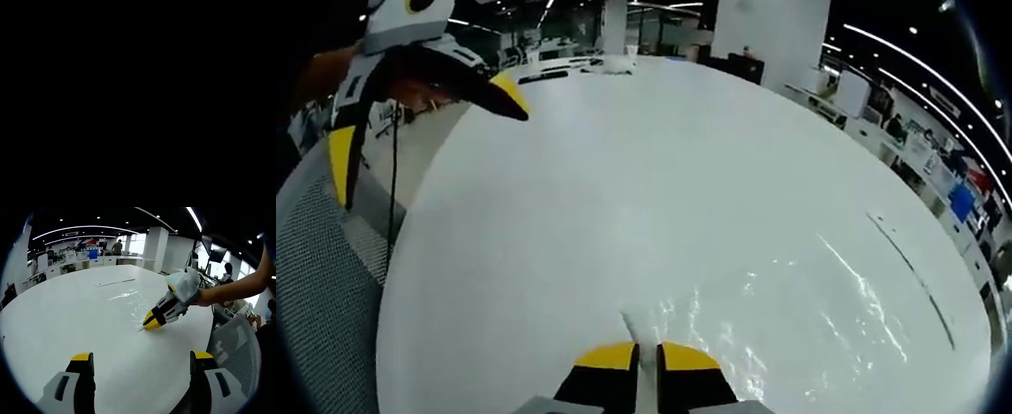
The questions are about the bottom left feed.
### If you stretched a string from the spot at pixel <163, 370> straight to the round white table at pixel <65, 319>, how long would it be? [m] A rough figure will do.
Approximately 0.35 m.

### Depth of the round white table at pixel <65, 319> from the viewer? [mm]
The depth is 242 mm.

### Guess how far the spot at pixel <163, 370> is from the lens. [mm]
Close to 179 mm.

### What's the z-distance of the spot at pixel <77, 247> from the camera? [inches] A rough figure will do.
It's roughly 135 in from the lens.

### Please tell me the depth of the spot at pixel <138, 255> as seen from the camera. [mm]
Depth: 4868 mm.

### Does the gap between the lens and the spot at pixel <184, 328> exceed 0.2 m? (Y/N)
Y

